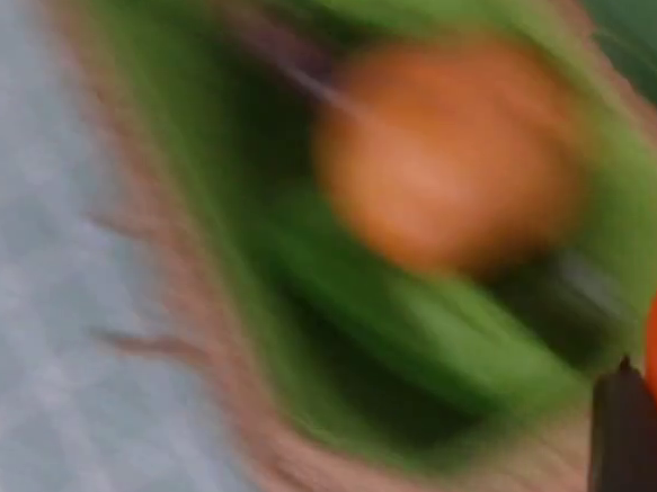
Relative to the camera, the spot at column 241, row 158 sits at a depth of 39.2 cm.
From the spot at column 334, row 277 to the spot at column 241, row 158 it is 6.4 cm.
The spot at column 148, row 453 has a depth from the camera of 43.1 cm.
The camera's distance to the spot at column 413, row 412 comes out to 33.6 cm.
